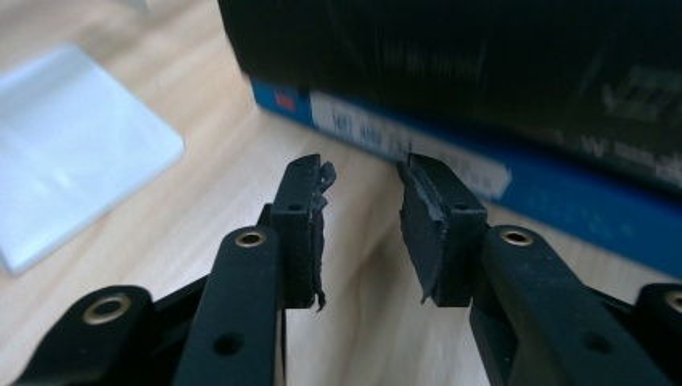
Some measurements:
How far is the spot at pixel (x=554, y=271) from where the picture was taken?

Approximately 6.5 cm

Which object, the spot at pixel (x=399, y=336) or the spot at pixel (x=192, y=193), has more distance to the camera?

The spot at pixel (x=192, y=193)

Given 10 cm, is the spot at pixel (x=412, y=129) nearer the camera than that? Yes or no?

No

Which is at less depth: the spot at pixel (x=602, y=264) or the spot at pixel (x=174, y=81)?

The spot at pixel (x=602, y=264)

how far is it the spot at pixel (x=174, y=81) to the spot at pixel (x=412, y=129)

Approximately 14.2 cm

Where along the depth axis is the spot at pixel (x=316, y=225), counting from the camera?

Approximately 8.4 cm

